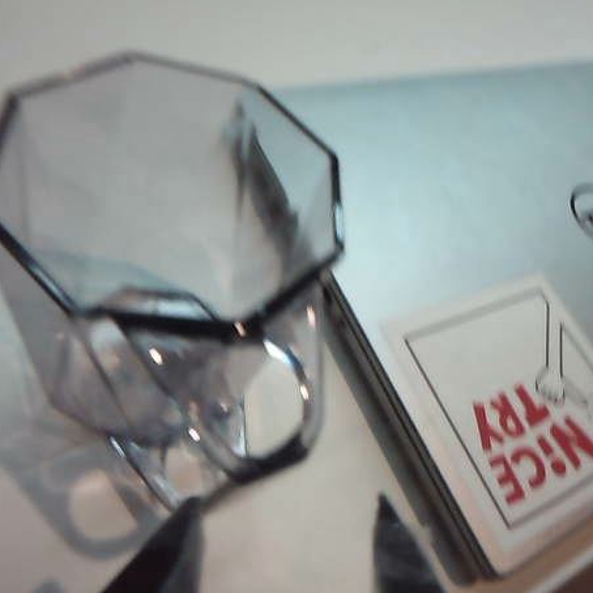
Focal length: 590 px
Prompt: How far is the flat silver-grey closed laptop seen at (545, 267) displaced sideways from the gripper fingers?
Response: 9.9cm right

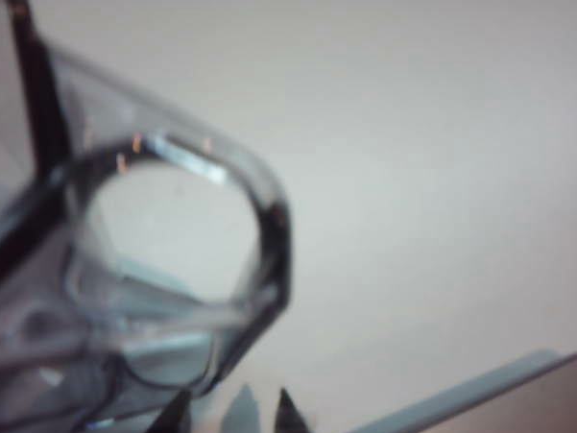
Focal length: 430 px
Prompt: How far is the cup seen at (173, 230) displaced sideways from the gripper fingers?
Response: 2.8cm left

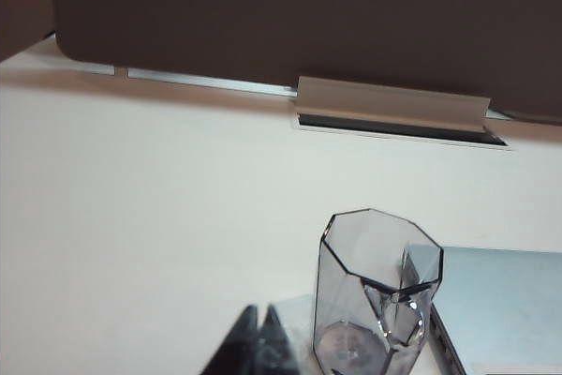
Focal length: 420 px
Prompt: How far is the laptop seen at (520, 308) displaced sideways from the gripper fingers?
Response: 19.2cm right

